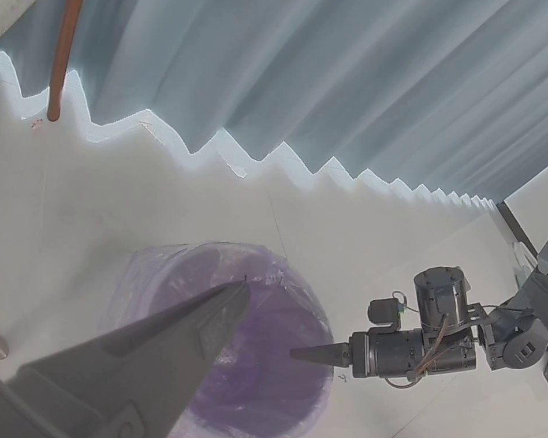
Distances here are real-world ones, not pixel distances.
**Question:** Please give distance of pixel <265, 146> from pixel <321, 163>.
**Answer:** Roughly 205 millimeters

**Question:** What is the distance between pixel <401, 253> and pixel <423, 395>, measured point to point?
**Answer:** Roughly 474 millimeters

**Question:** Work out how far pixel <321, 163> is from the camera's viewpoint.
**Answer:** Roughly 880 millimeters

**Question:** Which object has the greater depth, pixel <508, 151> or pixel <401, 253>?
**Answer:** Pixel <508, 151>

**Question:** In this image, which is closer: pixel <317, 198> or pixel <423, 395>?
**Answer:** Pixel <423, 395>

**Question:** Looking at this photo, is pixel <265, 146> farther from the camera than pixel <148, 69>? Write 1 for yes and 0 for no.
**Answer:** 1

